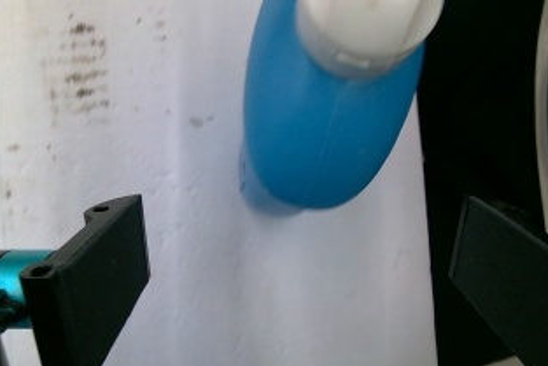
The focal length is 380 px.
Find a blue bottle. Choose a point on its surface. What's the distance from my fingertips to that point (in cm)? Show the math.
Where the fingertips would meet: pixel (298, 235), depth ≈ 11.4 cm
Blue bottle: pixel (324, 118), depth ≈ 10.4 cm
Ahead = object depth - fingertip depth = 10.4 - 11.4 = -1.0 cm
Right of the fingertips ≈ 0.6 cm
Down from the fingertips ≈ -3.3 cm
Distance = sqrt(ahead^2 + right^2 + down^2) = sqrt((-1.0)^2 + 0.6^2 + (-3.3)^2) = 3.5 cm
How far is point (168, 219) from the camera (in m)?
0.27
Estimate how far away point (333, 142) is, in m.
0.11
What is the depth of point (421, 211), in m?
0.28
